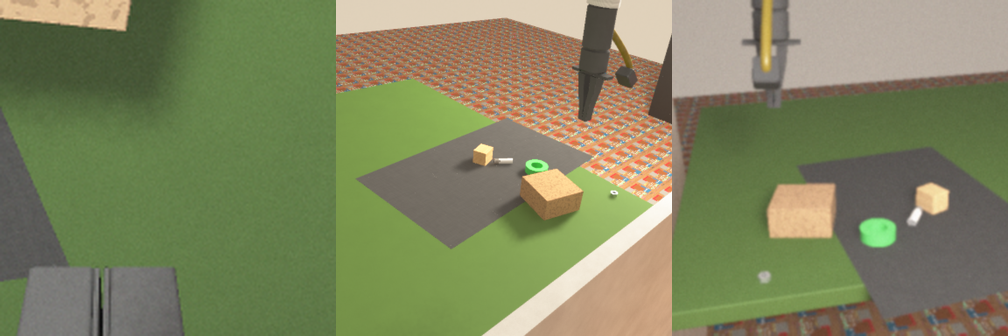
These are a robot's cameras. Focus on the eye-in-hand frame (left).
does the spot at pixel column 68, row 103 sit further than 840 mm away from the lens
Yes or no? No.
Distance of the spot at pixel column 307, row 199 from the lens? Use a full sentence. The depth at the spot at pixel column 307, row 199 is 453 mm.
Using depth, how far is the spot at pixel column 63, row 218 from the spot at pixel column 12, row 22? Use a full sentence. A string stretched from the spot at pixel column 63, row 218 to the spot at pixel column 12, row 22 would measure 135 mm.
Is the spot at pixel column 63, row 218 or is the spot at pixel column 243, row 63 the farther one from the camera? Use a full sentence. Between the spot at pixel column 63, row 218 and the spot at pixel column 243, row 63, the one lying at greater depth is the spot at pixel column 63, row 218.
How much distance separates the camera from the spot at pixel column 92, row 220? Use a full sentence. The range from the camera to the spot at pixel column 92, row 220 is 452 mm.
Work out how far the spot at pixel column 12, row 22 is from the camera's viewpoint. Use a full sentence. The camera sees the spot at pixel column 12, row 22 at a depth of 350 mm.
